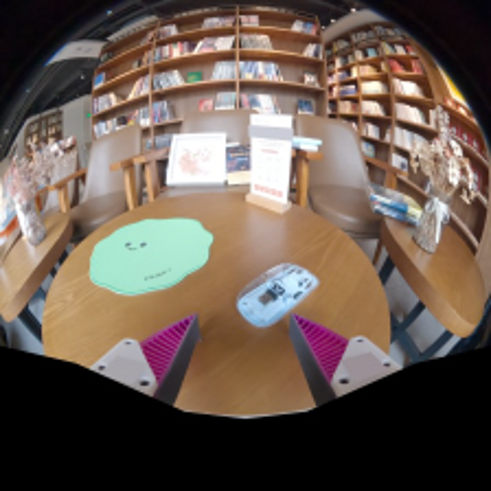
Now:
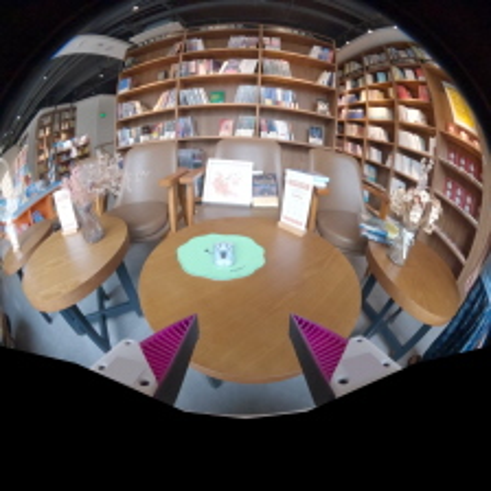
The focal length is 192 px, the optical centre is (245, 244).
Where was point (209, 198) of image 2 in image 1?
[175, 179]
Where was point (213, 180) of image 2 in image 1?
[180, 159]
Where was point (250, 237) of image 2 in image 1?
[198, 220]
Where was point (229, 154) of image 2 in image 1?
[198, 128]
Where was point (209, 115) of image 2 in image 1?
[186, 97]
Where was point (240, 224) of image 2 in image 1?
[190, 203]
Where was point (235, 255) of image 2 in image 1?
[164, 249]
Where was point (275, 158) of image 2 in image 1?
hidden
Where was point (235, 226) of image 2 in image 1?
[183, 206]
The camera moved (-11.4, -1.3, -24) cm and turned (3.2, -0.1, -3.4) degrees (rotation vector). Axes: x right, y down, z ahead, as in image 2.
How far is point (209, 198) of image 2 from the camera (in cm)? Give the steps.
Same point in image 1: (175, 179)
Lens distortion: too large to triangulate
Depth by eye: about 113.6 cm
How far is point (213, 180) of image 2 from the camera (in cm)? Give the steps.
Same point in image 1: (180, 159)
Lens distortion: too large to triangulate
Depth by eye: about 114.0 cm
